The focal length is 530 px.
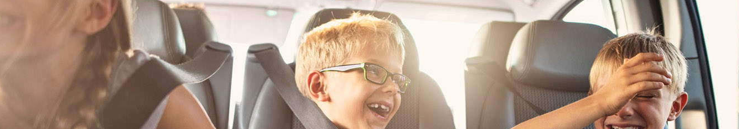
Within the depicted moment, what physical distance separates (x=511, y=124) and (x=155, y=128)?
4.35 feet

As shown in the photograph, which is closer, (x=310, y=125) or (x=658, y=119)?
(x=310, y=125)

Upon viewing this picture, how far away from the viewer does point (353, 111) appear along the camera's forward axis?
0.89 metres

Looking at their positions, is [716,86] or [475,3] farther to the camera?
[475,3]

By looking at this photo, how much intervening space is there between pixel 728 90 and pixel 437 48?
813mm

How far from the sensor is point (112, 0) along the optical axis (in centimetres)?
50

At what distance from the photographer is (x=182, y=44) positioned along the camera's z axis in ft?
4.54

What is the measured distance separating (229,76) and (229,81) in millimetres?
26

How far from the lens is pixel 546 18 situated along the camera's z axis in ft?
7.73

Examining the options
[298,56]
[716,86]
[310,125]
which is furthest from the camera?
[716,86]

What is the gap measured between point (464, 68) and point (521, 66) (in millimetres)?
181

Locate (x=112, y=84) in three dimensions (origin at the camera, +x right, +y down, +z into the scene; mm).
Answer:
(-267, 21, 535)

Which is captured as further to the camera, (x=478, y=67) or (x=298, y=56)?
(x=478, y=67)

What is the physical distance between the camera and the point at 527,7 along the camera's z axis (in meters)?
2.47

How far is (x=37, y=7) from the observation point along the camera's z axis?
1.45ft

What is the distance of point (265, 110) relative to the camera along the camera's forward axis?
1323 mm

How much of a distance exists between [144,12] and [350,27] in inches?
21.2

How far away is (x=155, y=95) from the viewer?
56 cm

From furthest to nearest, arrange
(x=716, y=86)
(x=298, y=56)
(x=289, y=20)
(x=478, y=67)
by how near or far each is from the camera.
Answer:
(x=289, y=20), (x=478, y=67), (x=716, y=86), (x=298, y=56)

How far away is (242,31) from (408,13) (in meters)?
0.82

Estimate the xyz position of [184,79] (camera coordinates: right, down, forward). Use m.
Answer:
(-0.23, 0.02, 0.65)

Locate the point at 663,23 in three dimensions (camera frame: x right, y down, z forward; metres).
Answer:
(0.88, -0.12, 1.63)

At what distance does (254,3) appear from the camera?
2.08m
